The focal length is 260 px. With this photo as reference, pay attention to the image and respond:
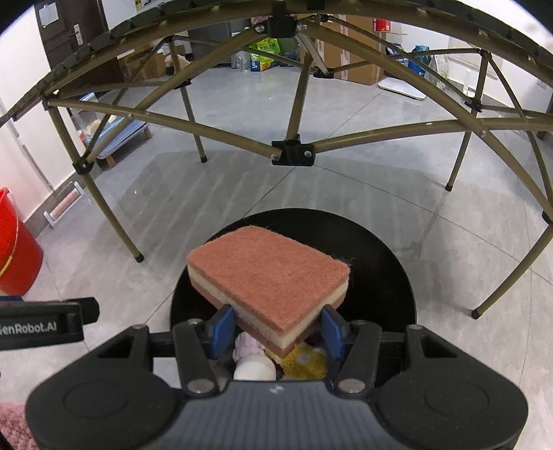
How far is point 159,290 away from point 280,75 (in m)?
1.631

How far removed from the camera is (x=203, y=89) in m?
1.458

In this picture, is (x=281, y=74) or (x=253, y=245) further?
(x=281, y=74)

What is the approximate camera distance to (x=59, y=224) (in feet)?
2.514

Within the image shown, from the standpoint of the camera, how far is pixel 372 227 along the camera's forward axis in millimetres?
613

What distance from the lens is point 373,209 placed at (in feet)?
2.134

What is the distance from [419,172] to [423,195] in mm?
115

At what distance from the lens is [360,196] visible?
0.682m

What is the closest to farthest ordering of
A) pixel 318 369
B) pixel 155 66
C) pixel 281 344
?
pixel 281 344, pixel 318 369, pixel 155 66

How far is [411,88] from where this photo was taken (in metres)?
1.237

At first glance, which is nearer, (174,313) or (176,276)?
(174,313)

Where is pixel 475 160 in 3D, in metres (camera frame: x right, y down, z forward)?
(0.819, -0.369, 0.782)

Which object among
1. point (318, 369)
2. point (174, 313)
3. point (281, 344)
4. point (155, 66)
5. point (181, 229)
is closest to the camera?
point (281, 344)

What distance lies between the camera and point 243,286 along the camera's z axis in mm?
138

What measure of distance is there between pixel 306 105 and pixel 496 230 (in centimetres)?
98.4

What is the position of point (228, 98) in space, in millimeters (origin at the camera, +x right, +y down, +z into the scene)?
(-281, -868, 1269)

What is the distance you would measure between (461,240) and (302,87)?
1.845ft

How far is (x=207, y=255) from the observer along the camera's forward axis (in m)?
0.163

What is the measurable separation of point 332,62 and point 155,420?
5.945 ft

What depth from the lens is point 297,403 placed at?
5.2cm

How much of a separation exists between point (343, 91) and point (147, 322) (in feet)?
4.675

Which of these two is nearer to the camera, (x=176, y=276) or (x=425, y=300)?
(x=425, y=300)

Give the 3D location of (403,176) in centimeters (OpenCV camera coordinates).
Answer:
(39.8, -23.3, 72.7)
